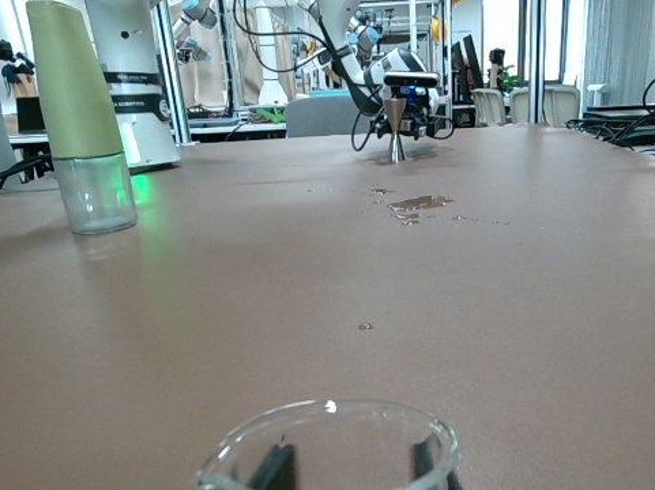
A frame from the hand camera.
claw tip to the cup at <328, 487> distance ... 12 mm
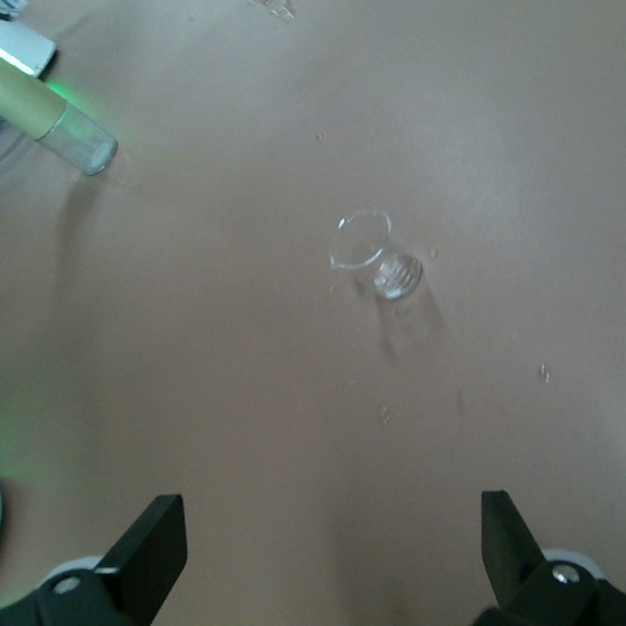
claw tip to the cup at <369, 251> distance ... 285 mm
